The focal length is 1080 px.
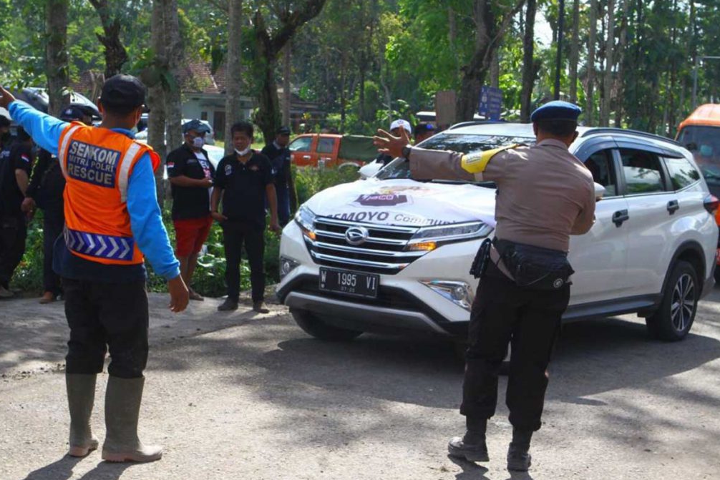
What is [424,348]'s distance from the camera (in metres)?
8.70

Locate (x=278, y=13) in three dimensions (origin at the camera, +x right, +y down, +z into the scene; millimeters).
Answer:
(-1282, -3580, 17062)

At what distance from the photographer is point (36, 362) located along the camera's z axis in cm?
755

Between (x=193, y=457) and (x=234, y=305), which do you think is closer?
(x=193, y=457)

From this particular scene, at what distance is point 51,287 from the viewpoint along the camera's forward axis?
9.92 metres

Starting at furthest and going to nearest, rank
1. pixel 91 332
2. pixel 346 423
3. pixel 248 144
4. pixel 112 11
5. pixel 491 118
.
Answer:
1. pixel 491 118
2. pixel 112 11
3. pixel 248 144
4. pixel 346 423
5. pixel 91 332

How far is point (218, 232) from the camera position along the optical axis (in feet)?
42.9

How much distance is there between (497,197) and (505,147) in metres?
0.27

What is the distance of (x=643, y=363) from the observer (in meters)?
8.84

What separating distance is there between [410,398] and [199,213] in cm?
396

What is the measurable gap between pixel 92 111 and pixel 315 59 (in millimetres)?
56401

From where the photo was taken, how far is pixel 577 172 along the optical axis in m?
5.52

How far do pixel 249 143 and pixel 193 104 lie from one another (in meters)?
64.8

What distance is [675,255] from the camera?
373 inches

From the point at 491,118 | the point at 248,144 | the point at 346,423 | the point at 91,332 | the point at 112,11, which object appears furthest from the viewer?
the point at 491,118

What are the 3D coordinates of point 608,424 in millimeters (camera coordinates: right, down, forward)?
(1547, 1149, 6725)

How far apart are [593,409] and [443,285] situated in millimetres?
1287

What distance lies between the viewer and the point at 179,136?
1524cm

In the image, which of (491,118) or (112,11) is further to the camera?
(491,118)

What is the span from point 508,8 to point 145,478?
836 inches

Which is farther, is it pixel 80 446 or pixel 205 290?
pixel 205 290

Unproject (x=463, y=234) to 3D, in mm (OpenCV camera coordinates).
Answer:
(712, -34, 7440)

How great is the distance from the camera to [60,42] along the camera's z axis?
13.9m
